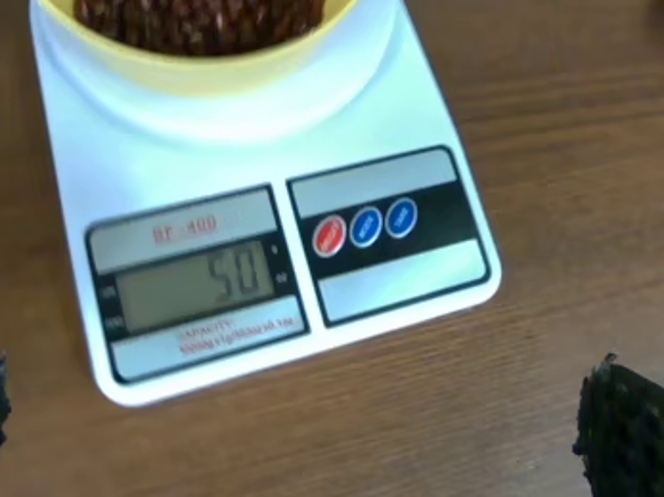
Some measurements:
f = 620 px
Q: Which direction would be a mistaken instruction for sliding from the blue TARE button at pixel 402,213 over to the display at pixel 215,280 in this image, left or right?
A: right
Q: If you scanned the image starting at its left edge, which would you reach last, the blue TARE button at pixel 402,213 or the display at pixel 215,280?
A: the blue TARE button
